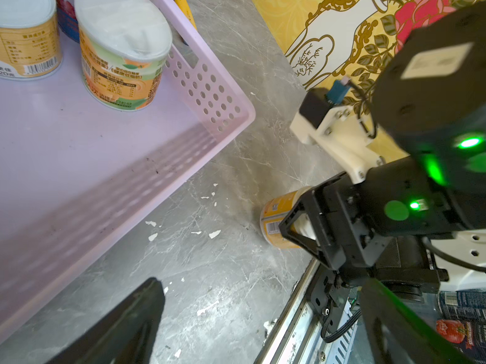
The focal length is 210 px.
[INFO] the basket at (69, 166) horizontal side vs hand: left
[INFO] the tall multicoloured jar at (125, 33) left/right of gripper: left
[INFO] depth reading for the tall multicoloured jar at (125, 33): 0.187 meters
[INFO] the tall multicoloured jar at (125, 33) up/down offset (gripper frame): up by 0.108 meters
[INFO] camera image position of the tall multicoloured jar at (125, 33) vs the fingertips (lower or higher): higher
